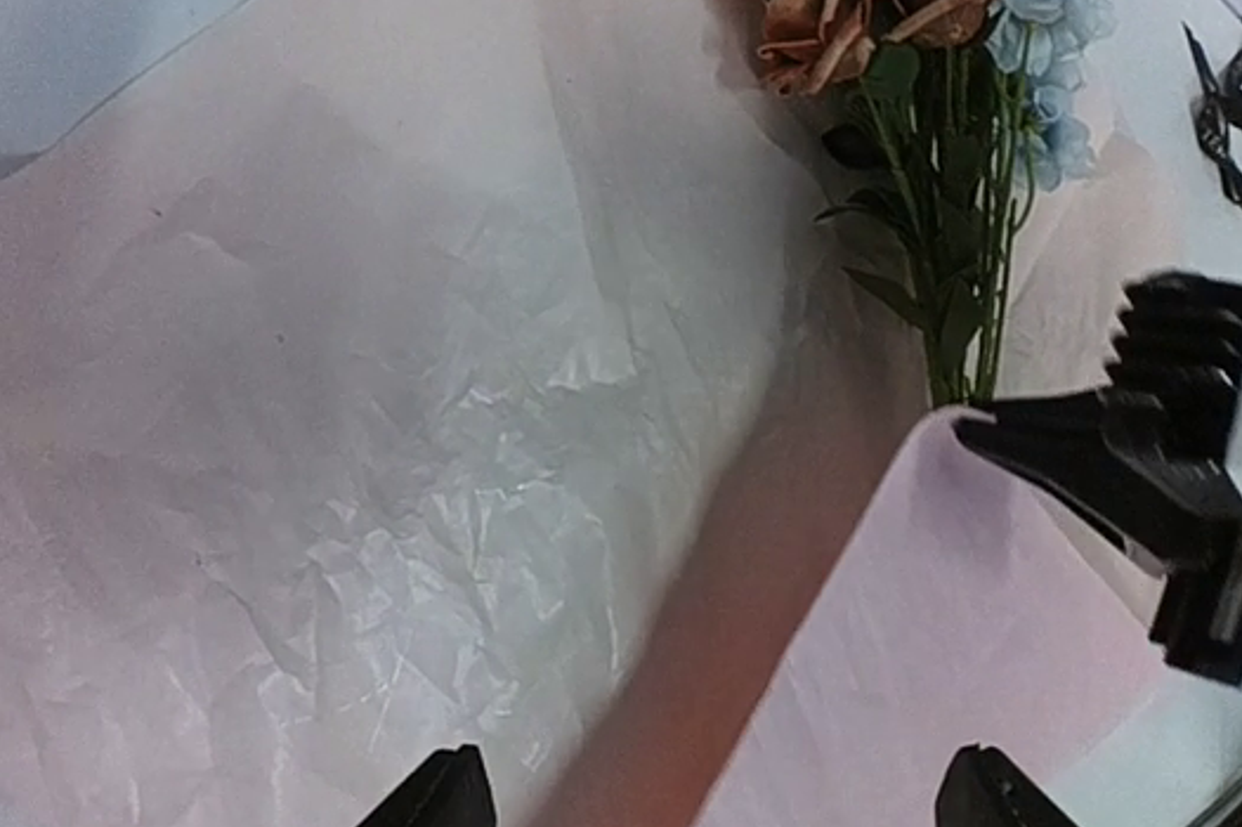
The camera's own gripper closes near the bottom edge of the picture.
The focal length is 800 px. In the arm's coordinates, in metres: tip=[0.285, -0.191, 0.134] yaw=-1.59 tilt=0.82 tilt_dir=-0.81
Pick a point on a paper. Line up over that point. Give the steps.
Paper: pixel (348, 421)
Spot straight below the gripper: (433, 614)
Offset right in the picture: about -0.022 m
Offset up in the picture: about 0.052 m
Picture right, in the arm's axes = (cos(yaw), sin(yaw)) = (cos(-1.59), sin(-1.59)) = (-0.019, -1.000)
Picture up, in the arm's axes = (-sin(yaw), cos(yaw)) = (1.000, -0.019)
Move = offset right * picture right + offset up * picture up = -0.022 * (-0.019, -1.000) + 0.052 * (1.000, -0.019) = (0.052, 0.021) m
Target = tip + move = (0.285, -0.191) + (0.052, 0.021) = (0.337, -0.170) m
Length of the move = sqrt(0.052^2 + 0.021^2) = 0.056 m
Already lined up (within 0.02 m)? 0.056 >= 0.02, so no
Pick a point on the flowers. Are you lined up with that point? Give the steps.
Flowers: pixel (912, 41)
Spot straight below the gripper: (433, 614)
Offset right in the picture: about 0.139 m
Offset up in the picture: about 0.184 m
Picture right, in the arm's axes = (cos(yaw), sin(yaw)) = (cos(-1.59), sin(-1.59)) = (-0.019, -1.000)
Picture up, in the arm's axes = (-sin(yaw), cos(yaw)) = (1.000, -0.019)
Move = offset right * picture right + offset up * picture up = 0.139 * (-0.019, -1.000) + 0.184 * (1.000, -0.019) = (0.181, -0.142) m
Target = tip + move = (0.285, -0.191) + (0.181, -0.142) = (0.466, -0.333) m
Length of the move = sqrt(0.181^2 + (-0.142)^2) = 0.230 m
Lined up (within 0.02 m)? 0.230 >= 0.02, so no
